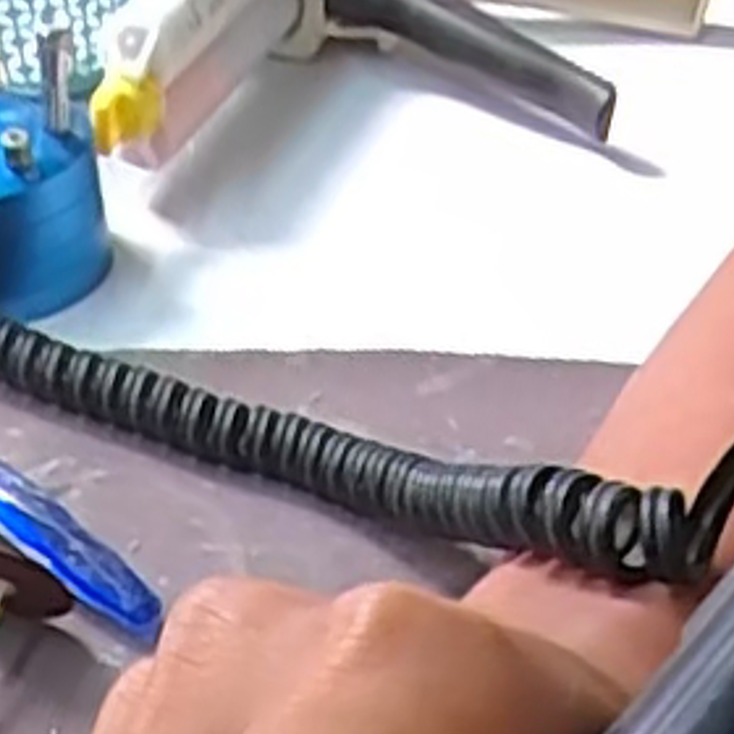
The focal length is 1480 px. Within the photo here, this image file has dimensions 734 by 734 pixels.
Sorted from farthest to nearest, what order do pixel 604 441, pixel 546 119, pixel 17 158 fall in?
pixel 546 119
pixel 17 158
pixel 604 441

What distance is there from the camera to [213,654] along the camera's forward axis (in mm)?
159

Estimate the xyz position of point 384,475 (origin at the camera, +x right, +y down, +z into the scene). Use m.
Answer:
(0.003, 0.022, 0.296)

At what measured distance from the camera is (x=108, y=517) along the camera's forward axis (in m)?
0.313

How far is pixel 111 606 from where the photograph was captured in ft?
0.925

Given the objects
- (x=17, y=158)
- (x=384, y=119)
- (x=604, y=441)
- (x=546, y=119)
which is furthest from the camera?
(x=384, y=119)

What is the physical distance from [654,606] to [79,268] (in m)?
0.216

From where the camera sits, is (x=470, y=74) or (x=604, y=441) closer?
(x=604, y=441)

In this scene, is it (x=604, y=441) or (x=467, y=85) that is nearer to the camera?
(x=604, y=441)

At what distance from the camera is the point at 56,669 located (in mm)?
278

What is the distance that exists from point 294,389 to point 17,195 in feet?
0.273

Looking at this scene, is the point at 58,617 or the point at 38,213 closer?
the point at 58,617

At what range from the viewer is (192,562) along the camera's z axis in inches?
11.84

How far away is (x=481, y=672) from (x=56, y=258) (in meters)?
0.257

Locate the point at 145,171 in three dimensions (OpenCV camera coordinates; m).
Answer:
(-0.061, -0.053, 0.416)

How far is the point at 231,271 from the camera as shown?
0.399m

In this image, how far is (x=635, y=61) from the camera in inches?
19.21

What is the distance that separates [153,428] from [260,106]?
7.38 inches

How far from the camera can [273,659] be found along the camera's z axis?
15.4 cm

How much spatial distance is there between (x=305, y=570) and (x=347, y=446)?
2.7 centimetres

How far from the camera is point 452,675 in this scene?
0.475 feet

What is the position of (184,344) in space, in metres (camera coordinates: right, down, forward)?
(-0.045, -0.005, 0.366)
